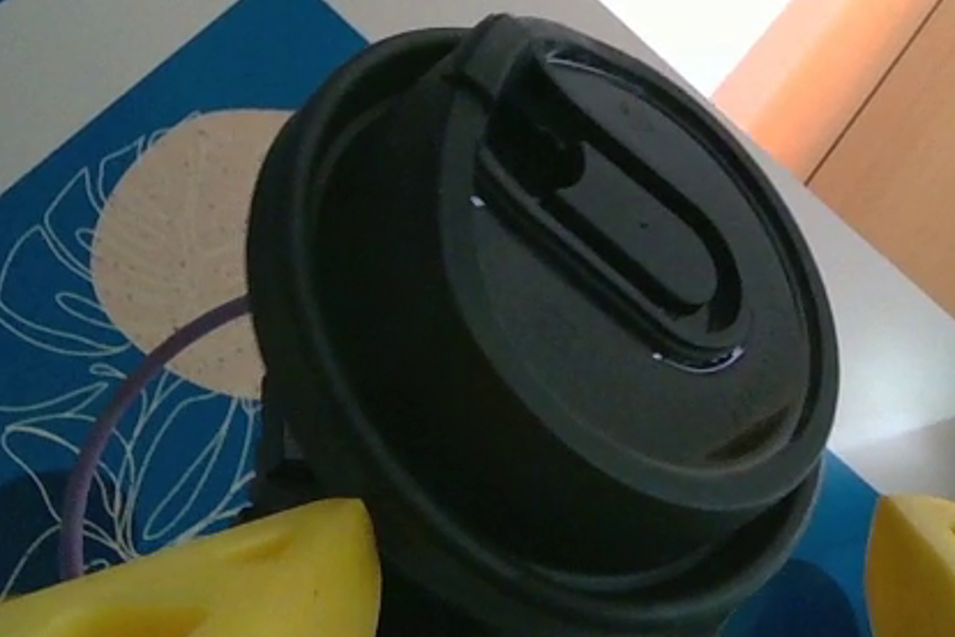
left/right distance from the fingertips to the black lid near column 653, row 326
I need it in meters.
right 0.005
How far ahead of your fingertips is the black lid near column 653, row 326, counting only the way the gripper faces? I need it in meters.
0.036
